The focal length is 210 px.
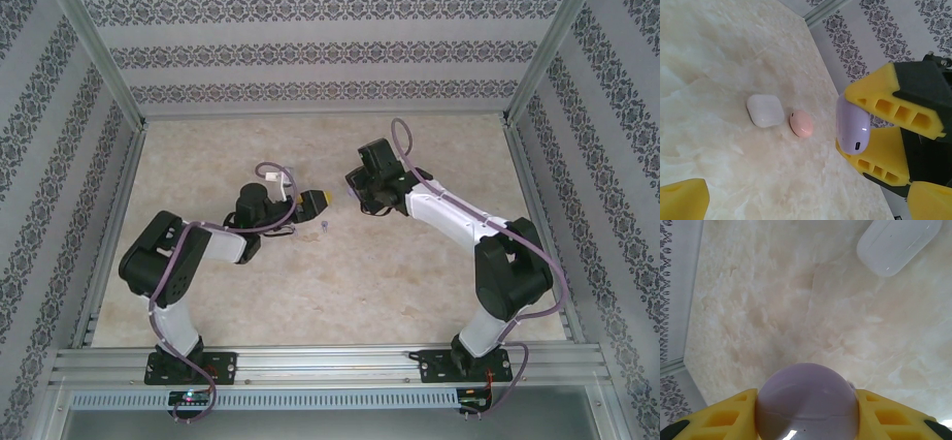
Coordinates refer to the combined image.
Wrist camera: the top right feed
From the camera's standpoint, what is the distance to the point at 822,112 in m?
0.479

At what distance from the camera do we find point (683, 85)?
0.205 metres

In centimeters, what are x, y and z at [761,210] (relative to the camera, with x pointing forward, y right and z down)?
(21.8, -4.8, 10.7)

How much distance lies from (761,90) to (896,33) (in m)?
0.518

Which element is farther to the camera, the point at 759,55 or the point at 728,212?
the point at 759,55

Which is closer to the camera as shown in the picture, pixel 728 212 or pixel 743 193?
pixel 728 212

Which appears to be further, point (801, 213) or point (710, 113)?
point (801, 213)

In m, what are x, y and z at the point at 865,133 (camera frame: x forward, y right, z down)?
(0.145, 0.042, 0.016)

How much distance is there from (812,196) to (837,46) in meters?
0.549

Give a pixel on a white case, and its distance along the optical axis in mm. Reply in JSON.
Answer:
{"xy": [765, 111], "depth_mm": 268}

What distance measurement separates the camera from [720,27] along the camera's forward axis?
295 millimetres

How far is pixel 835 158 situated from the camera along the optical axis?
43.3cm

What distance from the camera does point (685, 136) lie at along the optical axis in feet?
0.605

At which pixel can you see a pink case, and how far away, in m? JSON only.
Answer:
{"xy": [801, 122], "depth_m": 0.336}

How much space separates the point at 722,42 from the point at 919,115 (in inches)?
10.22

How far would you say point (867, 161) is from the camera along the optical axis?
0.541 feet

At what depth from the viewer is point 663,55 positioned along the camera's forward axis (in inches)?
7.88

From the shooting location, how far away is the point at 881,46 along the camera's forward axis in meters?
0.662

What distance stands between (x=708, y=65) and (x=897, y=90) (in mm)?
212
